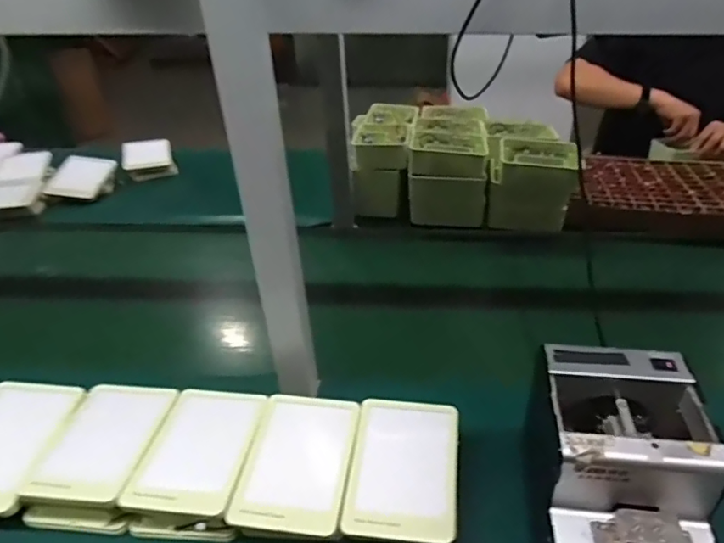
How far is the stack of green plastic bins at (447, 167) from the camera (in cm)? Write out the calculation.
Edge pixels: (451, 106), (446, 227)
True size ≈ 25.2 cm
Size in pixels = √((451 − 446)² + (227 − 106)²) = 121 px
Focal length ≈ 520 px
Distance = focal length × true size / size in pixels = 520 × 25.2 / 121 = 108.3 cm
